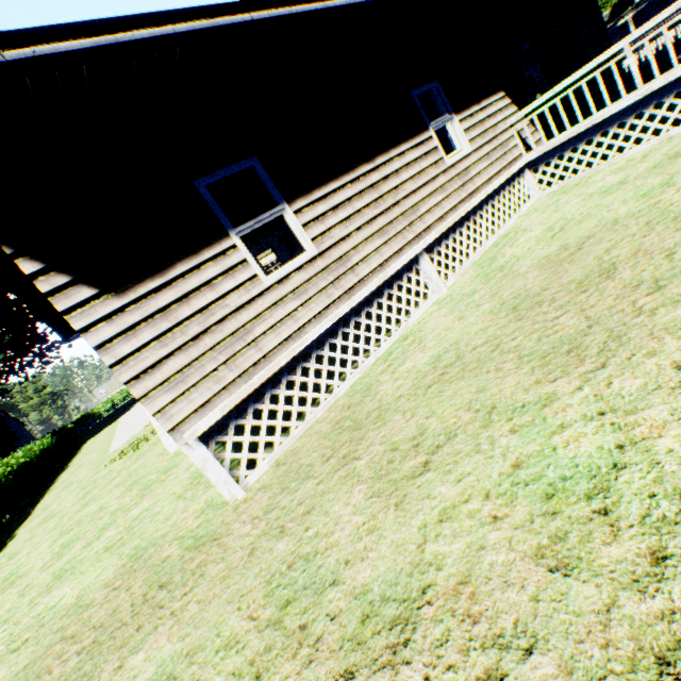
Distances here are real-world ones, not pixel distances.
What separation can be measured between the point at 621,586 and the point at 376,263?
4998mm

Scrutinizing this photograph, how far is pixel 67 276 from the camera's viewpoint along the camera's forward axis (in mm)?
3602

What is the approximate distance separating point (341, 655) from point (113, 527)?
6085mm

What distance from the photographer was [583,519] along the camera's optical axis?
71.2 inches

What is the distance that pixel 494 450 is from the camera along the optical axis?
8.40 ft

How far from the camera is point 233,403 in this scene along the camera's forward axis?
4230 mm

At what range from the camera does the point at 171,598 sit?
3311 mm

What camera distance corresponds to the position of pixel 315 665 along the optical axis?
1.97 meters

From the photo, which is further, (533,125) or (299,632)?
(533,125)

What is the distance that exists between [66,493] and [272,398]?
10887mm

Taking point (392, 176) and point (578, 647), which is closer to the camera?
point (578, 647)

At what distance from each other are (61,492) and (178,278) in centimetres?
1459

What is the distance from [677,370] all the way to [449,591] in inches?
80.2

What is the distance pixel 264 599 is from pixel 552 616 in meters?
2.02

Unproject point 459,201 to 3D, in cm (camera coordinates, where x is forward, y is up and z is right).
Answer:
(721, 294, 251)

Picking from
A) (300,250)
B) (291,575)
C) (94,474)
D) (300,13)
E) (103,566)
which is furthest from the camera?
(300,250)

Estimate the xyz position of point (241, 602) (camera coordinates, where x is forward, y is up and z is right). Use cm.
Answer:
(273, -210, -80)

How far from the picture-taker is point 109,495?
839 centimetres

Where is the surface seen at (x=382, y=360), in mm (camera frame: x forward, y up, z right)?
(5496, -318, 678)

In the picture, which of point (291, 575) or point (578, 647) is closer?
point (578, 647)

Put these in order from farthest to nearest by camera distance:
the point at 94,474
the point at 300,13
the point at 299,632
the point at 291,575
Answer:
the point at 94,474 > the point at 300,13 > the point at 291,575 > the point at 299,632

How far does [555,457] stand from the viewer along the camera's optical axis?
222cm

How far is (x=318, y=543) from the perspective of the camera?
2.80 m
